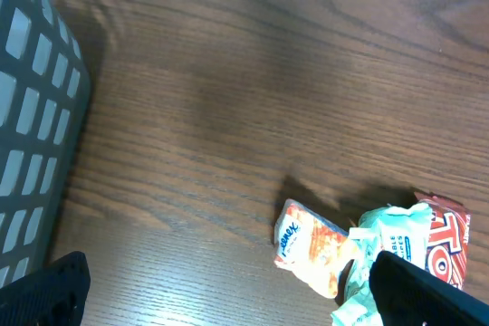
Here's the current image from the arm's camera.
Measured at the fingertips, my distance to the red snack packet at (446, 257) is 0.234 m.
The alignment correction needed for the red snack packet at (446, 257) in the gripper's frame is 0.179 m right and 0.102 m down.
